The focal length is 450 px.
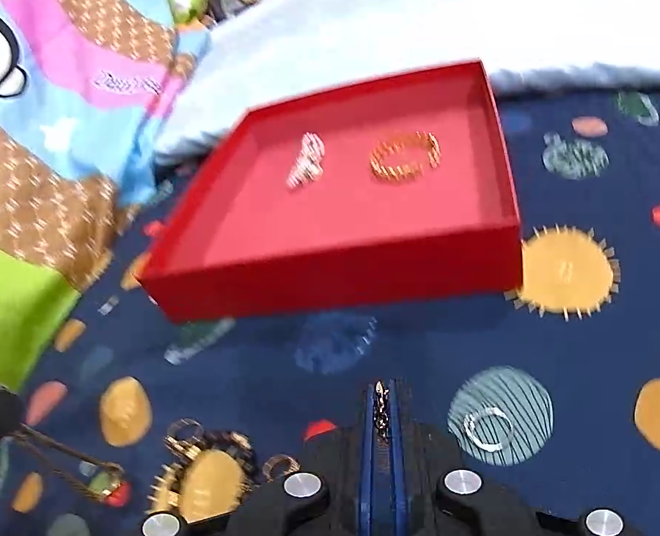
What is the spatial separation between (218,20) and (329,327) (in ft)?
3.457

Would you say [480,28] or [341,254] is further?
[480,28]

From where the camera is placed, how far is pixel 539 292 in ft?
0.751

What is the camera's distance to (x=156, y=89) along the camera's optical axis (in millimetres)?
587

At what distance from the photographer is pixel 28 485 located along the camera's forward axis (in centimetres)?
25.5

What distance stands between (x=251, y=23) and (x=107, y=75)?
382 millimetres

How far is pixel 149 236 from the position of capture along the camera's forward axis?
1.437ft

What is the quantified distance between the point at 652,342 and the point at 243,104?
0.466m

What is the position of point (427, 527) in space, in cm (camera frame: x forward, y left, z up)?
(6.7, -1.6, -4.4)

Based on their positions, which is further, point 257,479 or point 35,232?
point 35,232

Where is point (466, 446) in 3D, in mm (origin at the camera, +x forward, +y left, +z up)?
(187, -60, -80)

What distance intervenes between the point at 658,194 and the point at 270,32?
0.695 meters

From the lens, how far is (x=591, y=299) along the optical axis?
21.3 centimetres

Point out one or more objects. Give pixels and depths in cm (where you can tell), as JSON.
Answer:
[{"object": "gold necklace", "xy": [86, 469]}, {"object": "red tray", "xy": [335, 268], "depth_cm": 24.4}, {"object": "silver ring", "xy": [485, 425]}, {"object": "white twisted bracelet", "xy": [307, 169]}, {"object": "orange beaded bracelet", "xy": [406, 158]}, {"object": "thin gold chain", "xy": [380, 414]}]

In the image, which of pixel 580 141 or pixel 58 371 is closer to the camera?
pixel 580 141

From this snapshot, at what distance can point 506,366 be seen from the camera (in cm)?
20.6

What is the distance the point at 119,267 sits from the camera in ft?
1.367

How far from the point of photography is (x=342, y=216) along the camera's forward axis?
340mm
